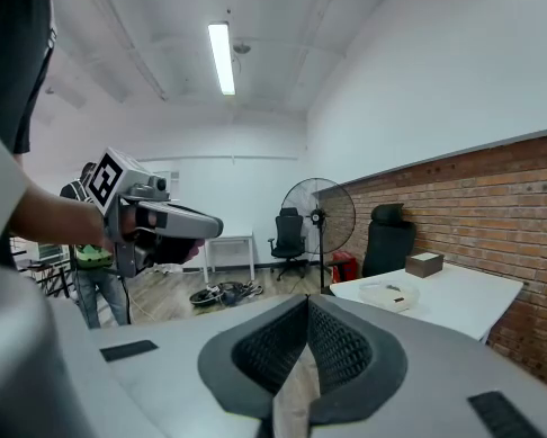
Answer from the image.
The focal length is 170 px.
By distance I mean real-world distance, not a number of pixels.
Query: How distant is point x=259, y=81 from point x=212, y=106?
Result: The distance from point x=212, y=106 to point x=259, y=81 is 1.2 metres.
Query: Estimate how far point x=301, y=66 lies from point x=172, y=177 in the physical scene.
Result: A string stretched from point x=172, y=177 to point x=301, y=66 would measure 3.0 metres.
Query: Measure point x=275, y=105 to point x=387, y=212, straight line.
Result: As the crow flies, point x=275, y=105 to point x=387, y=212 is 3.1 metres.
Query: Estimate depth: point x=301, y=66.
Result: From the lens, point x=301, y=66 is about 1.9 metres away.
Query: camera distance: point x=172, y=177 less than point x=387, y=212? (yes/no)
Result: No
